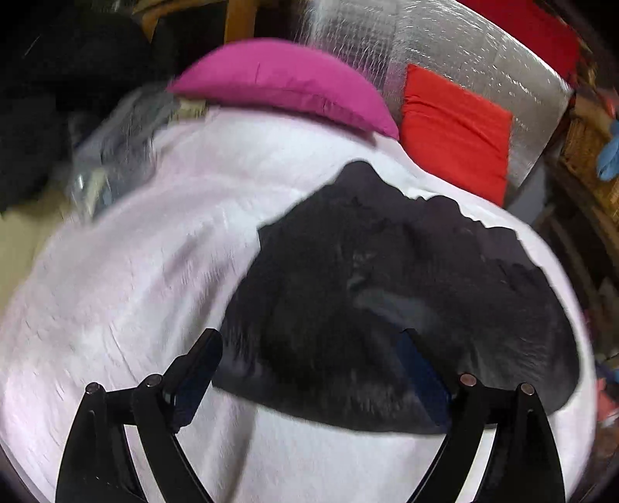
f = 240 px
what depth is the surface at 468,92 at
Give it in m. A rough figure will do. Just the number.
0.47
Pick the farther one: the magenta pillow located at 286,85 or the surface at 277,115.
surface at 277,115
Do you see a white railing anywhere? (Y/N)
N
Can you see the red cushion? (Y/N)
Y
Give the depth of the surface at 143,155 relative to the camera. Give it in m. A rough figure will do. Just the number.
0.30
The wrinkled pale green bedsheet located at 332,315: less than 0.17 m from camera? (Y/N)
not in this picture
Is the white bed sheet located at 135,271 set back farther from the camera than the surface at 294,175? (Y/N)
N
